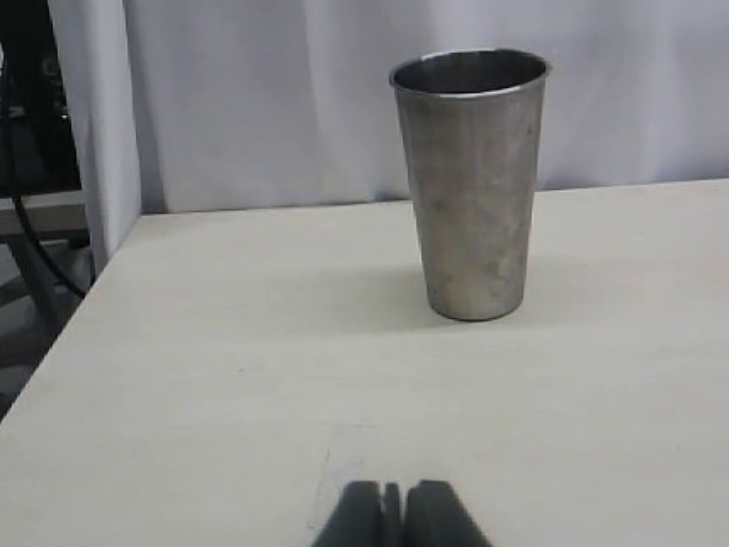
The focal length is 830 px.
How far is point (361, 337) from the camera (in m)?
0.514
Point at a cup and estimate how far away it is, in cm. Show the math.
Location: (468, 179)
Edges: (442, 315), (472, 50)
Apparent size = sqrt((472 - 442)^2 + (315 - 50)^2) = 267 px
True size ≈ 15.9 cm
Depth = focal length * true size / apparent size = 830 * 15.9 / 267 = 49.4 cm
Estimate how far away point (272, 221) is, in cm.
66.2
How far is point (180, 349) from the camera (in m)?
0.516
